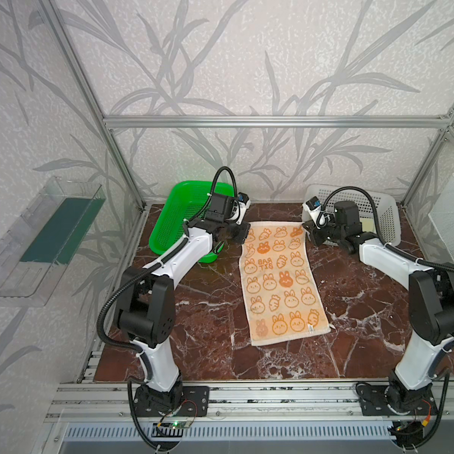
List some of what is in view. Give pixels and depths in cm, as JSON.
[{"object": "aluminium frame crossbar", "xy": [444, 123], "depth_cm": 96.4}]
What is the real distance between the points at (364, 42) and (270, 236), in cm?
65.1
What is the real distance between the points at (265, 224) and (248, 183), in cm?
31.7
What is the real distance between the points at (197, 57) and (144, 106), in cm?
25.3
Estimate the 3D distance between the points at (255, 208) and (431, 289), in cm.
82.0
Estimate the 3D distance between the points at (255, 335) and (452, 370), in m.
0.584
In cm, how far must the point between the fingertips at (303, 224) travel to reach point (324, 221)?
12.0
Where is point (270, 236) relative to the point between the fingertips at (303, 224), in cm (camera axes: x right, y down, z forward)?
-11.0, 4.1, 2.8
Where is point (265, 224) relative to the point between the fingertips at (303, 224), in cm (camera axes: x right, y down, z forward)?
-13.0, -0.1, -0.2
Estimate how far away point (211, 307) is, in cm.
93.2
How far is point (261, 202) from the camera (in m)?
1.280
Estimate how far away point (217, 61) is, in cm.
84.0
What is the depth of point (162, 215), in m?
1.071
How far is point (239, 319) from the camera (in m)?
0.905
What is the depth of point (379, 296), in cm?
96.2
